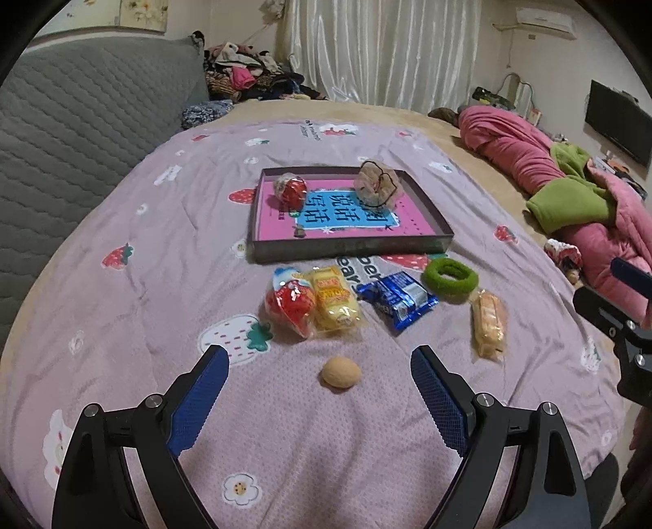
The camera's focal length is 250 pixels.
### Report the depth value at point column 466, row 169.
Around 656 millimeters.

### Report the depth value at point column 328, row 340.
Around 251 millimeters.

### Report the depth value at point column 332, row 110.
Around 1099 millimeters.

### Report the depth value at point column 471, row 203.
Around 479 millimeters.

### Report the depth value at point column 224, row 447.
Around 168 millimeters.

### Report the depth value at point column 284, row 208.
Around 417 millimeters.

